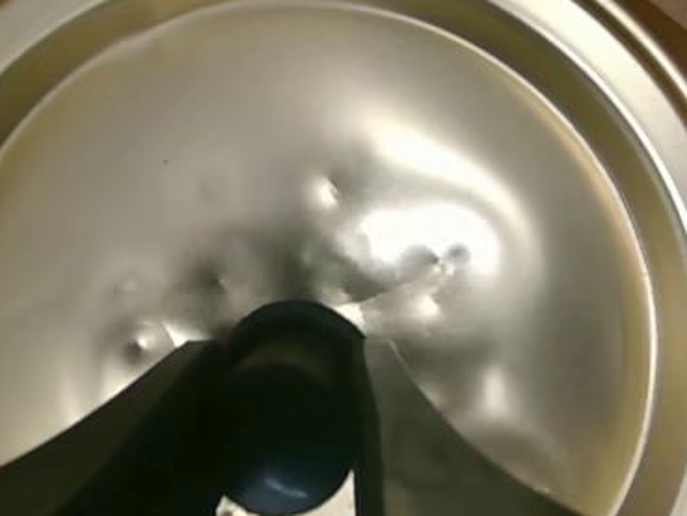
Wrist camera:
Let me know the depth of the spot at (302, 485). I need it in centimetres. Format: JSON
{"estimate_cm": 10.9}

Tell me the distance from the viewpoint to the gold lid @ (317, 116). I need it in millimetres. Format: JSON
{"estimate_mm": 134}

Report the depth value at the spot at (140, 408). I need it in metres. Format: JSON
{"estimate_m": 0.099}

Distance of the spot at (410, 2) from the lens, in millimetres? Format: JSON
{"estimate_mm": 125}

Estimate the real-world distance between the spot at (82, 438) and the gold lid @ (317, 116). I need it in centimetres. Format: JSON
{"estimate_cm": 7.0}

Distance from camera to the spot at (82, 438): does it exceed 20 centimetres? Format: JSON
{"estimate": false}

